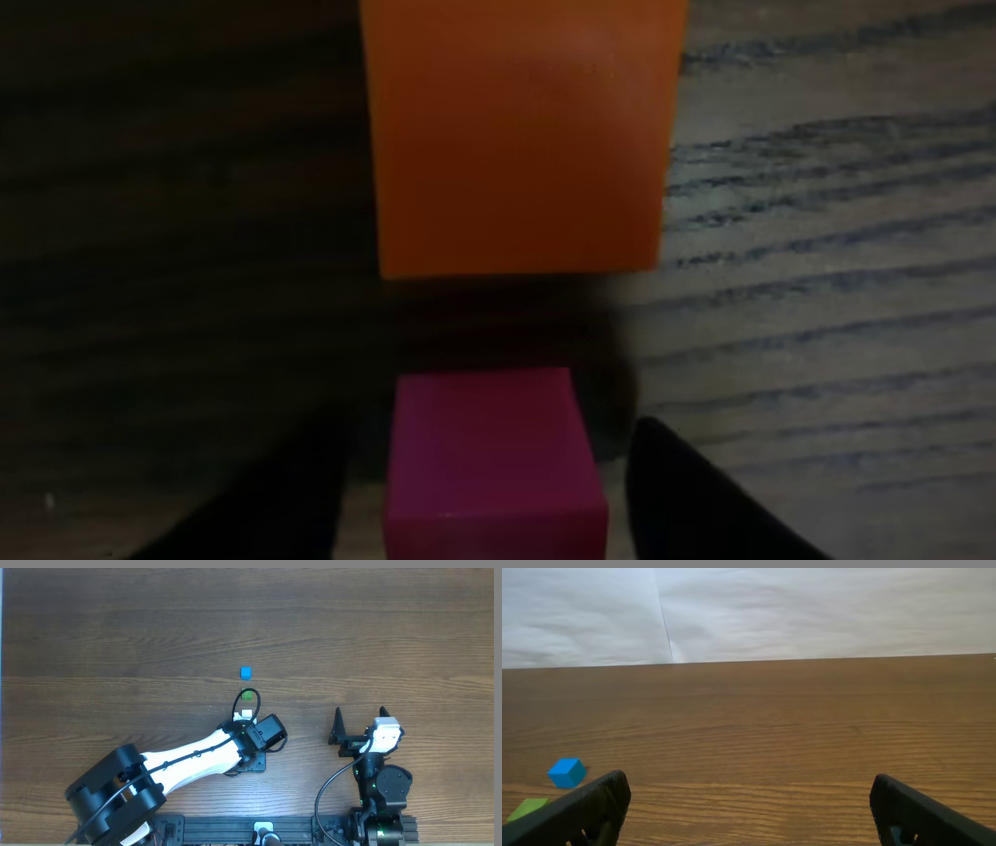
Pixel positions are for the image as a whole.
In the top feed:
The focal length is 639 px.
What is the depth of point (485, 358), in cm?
9.3
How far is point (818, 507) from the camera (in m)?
0.108
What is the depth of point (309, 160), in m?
0.080
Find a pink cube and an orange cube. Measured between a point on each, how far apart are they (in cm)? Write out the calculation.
Pink cube: at (493, 494), depth ≈ 7.4 cm
Orange cube: at (519, 123), depth ≈ 5.3 cm
Offset in the image plane ≈ 4.0 cm
Depth offset = 7.4 - 5.3 = 2.1 cm
Total distance = √(offset in the image plane² + depth offset²) = √(4.0² + 2.1²) = 4.5 cm
